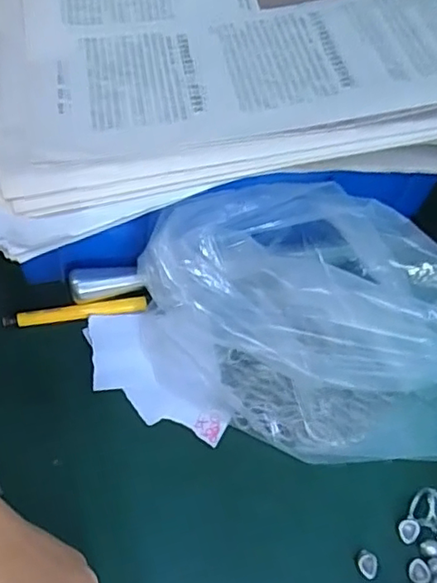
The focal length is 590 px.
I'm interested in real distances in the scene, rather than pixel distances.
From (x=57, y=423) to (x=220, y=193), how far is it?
16.0 centimetres

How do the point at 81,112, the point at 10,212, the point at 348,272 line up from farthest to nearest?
1. the point at 348,272
2. the point at 81,112
3. the point at 10,212

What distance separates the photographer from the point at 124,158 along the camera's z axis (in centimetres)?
29.1

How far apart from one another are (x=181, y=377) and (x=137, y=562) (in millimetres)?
109

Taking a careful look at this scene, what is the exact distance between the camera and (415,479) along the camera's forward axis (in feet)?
1.12

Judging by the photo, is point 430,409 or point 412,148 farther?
point 430,409

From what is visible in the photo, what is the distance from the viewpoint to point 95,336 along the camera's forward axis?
0.36 meters

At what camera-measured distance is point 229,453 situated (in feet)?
1.09

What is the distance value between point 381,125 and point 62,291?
0.20 metres

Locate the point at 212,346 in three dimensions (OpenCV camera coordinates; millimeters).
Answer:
(-5, 34, 346)

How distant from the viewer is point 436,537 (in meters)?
0.32

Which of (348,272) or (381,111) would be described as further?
(348,272)

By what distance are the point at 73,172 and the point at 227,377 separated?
146 mm

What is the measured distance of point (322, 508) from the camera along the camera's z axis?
1.059ft

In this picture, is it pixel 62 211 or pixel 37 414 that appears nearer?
pixel 62 211

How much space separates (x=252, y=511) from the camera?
31.7 centimetres

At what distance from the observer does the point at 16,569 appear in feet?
0.71

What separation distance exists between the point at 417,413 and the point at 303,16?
0.776 feet

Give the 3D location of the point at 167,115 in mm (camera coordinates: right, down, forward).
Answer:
(-28, -88, 315)

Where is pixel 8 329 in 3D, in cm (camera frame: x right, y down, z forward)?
(-13.2, 2.4, 35.2)

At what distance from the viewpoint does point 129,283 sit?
14.63 inches

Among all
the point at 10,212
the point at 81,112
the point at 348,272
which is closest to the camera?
the point at 10,212
